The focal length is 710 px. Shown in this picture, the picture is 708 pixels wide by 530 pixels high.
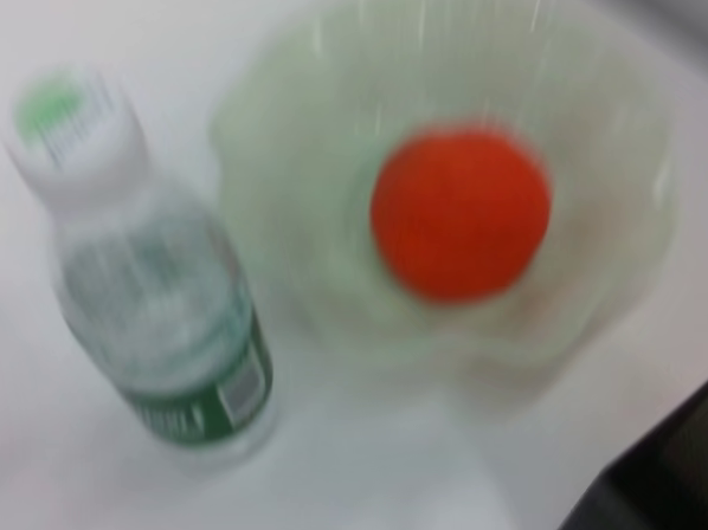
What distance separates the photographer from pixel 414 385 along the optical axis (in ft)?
1.08

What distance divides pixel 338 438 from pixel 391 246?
0.293ft

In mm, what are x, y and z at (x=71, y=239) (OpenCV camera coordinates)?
(-80, -7, 205)

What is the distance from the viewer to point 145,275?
217 mm

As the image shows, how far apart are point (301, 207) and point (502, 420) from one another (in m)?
0.15

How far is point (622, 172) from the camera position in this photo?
36.0 cm

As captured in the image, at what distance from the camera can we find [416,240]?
320mm

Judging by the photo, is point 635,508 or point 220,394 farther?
point 220,394

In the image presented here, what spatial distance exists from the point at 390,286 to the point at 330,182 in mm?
70

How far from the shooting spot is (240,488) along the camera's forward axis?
309 mm

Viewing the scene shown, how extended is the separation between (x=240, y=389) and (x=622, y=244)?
0.653ft

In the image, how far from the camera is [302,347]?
342 millimetres

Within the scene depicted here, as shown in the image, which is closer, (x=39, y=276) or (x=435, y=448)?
(x=435, y=448)

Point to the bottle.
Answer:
(163, 302)

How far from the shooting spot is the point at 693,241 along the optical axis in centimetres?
36.0

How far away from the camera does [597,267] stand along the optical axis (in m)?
0.35

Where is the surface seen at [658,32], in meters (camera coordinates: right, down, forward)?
(0.183, -0.140, 0.435)

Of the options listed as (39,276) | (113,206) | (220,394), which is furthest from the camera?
(39,276)
